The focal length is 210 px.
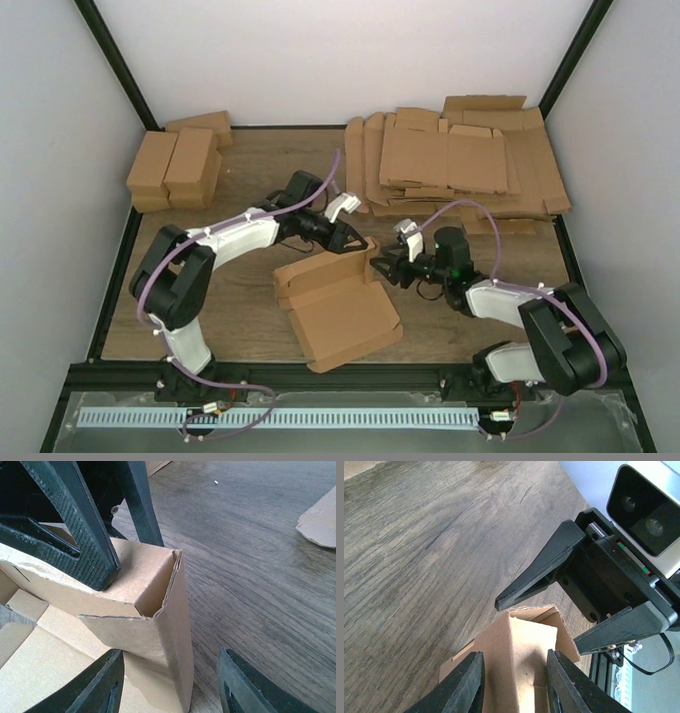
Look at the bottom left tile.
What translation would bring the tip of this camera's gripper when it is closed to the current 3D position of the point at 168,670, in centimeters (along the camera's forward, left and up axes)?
(0.4, 0.1, -0.6)

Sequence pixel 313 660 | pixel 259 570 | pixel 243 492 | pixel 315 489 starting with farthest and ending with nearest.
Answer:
pixel 243 492 > pixel 315 489 > pixel 259 570 > pixel 313 660

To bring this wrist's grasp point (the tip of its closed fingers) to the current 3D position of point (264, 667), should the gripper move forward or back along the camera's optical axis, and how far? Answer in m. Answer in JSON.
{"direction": "forward", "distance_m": 0.064}

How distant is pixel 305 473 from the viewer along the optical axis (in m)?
0.29

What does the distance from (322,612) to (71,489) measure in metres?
0.20

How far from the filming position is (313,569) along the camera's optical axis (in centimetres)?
19.4

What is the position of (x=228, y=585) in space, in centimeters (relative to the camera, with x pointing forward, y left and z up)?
(21.8, -6.6, 0.1)

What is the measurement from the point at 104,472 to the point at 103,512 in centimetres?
2.4

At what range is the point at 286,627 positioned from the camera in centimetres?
17.2

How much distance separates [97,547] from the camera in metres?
0.07

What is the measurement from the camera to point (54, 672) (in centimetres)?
21.2

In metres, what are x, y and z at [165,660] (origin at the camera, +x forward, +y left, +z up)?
(0.092, 0.001, -0.033)

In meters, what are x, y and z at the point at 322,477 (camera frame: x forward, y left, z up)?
(0.269, -0.207, 0.145)

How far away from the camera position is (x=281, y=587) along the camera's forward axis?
0.20 metres

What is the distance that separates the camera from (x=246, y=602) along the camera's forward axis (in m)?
0.20

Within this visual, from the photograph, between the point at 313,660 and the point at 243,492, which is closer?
the point at 313,660

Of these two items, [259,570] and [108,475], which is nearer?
[108,475]

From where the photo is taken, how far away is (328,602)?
6.75 inches

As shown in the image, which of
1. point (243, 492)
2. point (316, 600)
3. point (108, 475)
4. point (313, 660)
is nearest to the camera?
point (108, 475)

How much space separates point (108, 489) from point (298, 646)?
7.01 inches

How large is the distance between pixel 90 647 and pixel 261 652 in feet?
0.56

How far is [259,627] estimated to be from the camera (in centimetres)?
18.0

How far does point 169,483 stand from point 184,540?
206 millimetres

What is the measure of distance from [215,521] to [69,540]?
240 mm

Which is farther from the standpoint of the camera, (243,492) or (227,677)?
(243,492)

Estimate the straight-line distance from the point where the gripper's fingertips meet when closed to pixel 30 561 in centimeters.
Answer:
8.7

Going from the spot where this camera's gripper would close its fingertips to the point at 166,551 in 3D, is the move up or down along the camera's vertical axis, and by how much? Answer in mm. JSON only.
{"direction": "up", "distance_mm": 48}
